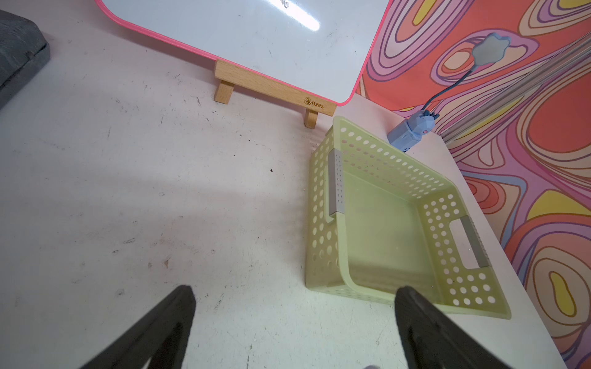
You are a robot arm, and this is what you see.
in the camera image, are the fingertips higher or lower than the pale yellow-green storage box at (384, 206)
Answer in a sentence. In the camera image, the fingertips appear lower than the pale yellow-green storage box at (384, 206).
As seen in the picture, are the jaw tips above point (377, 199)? No.
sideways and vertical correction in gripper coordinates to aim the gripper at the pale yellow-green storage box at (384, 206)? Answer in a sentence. The gripper should go 16.5 centimeters right and 12.4 centimeters down.
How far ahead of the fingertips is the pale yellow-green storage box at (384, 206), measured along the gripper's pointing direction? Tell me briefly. 26.1 centimeters.
